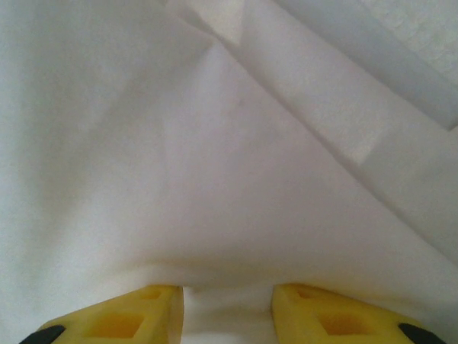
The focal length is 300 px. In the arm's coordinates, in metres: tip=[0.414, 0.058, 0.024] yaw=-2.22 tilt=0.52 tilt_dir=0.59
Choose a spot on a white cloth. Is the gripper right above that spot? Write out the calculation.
White cloth: at (192, 144)
Spot straight below the gripper: (229, 292)
Gap right in the image ≈ -0.015 m
Gap up in the image ≈ 0.044 m
Image right, in the arm's axes = (cos(yaw), sin(yaw)) = (cos(-2.22), sin(-2.22)) = (-0.605, -0.797)
Image up, in the arm's axes = (-sin(yaw), cos(yaw)) = (0.797, -0.605)
Move = gap right × image right + gap up × image up = -0.015 × (-0.605, -0.797) + 0.044 × (0.797, -0.605) = (0.044, -0.015) m
New position = tip + move = (0.414, 0.058) + (0.044, -0.015) = (0.458, 0.043) m
Length of the move = √(0.044² + (-0.015)²) = 0.046 m
Lined up (within 0.02 m)? 0.046 ≥ 0.02, so no
